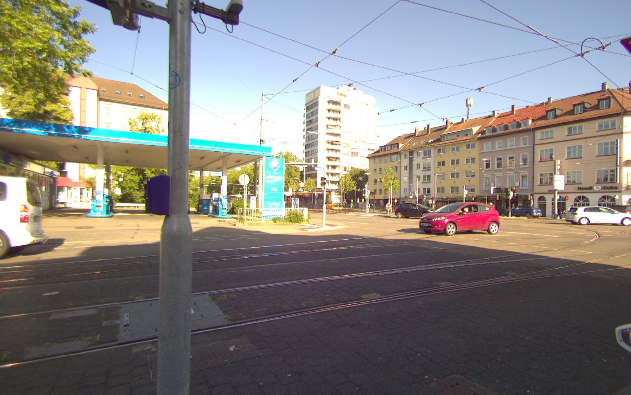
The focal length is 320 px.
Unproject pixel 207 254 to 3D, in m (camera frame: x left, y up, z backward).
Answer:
(2.69, -1.27, -7.87)

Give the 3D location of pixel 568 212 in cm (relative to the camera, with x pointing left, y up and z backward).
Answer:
(-1969, -94, -2548)

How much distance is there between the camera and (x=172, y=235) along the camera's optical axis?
44.5ft

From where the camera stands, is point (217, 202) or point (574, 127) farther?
point (574, 127)

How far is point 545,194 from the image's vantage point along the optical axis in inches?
2090

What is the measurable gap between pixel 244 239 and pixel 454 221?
30.7ft

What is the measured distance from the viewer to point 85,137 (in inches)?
761

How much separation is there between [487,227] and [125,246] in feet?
49.2

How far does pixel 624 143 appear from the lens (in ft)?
147

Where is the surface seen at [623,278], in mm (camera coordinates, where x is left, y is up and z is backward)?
(-5839, -1435, -6175)

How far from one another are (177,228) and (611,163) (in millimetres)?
57440

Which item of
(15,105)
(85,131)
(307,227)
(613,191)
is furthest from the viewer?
(613,191)

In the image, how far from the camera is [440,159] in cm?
7397

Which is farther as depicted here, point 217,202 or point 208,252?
point 217,202

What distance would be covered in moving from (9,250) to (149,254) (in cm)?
307

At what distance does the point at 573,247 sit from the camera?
10232mm

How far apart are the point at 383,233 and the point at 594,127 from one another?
172 ft

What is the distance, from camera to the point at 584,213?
25109mm

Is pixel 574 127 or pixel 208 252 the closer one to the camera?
pixel 208 252

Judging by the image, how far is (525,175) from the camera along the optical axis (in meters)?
55.7

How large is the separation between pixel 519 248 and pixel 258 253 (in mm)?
7723

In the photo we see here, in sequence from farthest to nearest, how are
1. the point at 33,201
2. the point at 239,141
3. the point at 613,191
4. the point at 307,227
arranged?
1. the point at 613,191
2. the point at 239,141
3. the point at 307,227
4. the point at 33,201

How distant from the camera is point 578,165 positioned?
161 ft
